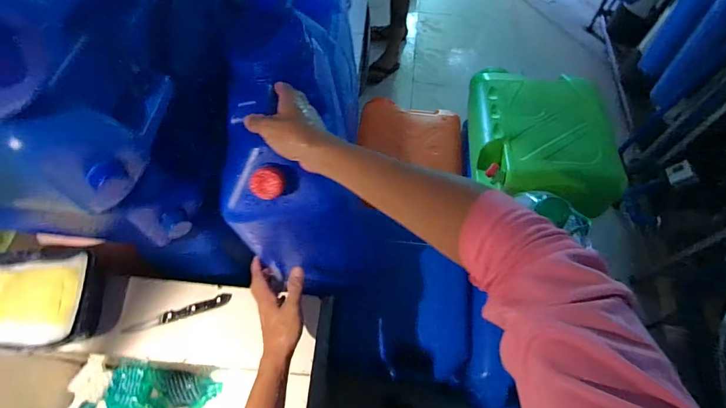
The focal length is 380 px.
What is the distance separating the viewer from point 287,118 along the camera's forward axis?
1.347 ft

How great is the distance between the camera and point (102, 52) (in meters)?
0.457

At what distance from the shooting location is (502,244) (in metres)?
0.307

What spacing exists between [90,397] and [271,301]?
2.386ft

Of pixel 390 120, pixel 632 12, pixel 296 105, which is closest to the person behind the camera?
pixel 296 105

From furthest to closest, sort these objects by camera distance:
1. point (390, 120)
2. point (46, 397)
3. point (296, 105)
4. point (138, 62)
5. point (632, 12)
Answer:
point (632, 12)
point (390, 120)
point (46, 397)
point (138, 62)
point (296, 105)

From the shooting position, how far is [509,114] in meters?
0.971

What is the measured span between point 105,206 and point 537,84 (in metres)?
1.030

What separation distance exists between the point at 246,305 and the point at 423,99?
1.610 m

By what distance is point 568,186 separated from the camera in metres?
0.881

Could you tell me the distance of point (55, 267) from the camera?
645 millimetres

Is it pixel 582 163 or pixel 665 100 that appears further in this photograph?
pixel 665 100

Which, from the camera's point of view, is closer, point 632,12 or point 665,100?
point 665,100

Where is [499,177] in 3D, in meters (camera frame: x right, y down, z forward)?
(0.325, -0.064, 0.903)

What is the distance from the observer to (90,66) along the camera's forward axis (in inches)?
17.55

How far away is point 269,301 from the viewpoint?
1.796 ft

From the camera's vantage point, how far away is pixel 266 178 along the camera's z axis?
0.418 metres

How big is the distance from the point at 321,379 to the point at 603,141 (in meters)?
0.870

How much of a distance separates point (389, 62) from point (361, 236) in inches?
59.65

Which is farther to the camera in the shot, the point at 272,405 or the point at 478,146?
the point at 478,146

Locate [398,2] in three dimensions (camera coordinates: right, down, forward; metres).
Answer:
(0.179, -1.013, 1.913)

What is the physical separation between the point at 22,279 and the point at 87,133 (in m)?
0.385

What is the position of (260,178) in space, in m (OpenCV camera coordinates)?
(-0.114, -0.028, 0.421)
